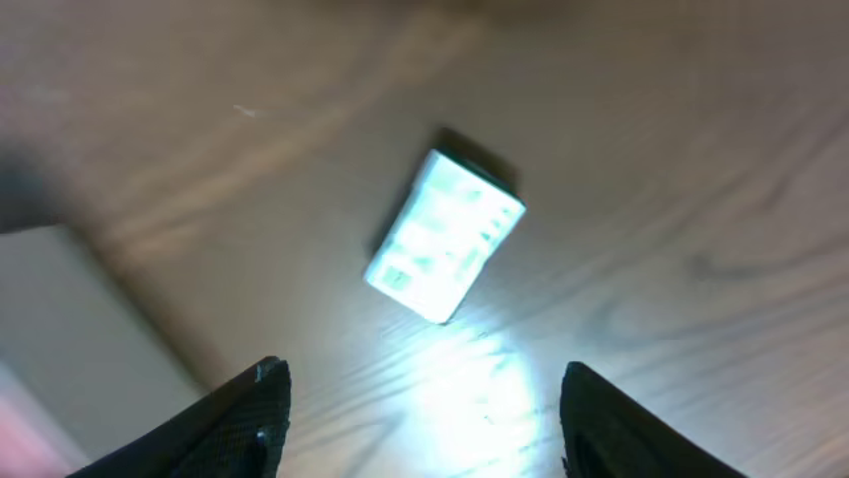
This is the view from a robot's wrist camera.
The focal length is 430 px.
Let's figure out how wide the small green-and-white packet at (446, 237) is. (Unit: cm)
5.6
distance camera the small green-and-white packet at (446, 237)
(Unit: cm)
24.3
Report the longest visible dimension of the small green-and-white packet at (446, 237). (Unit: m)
0.086
